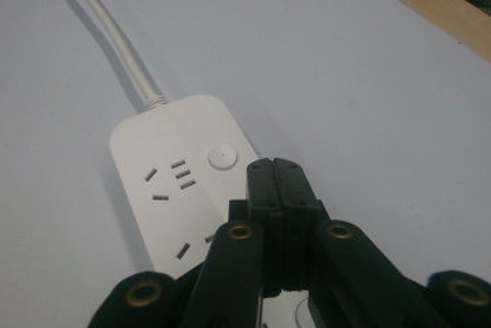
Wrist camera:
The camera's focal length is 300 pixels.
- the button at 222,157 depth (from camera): 15 centimeters
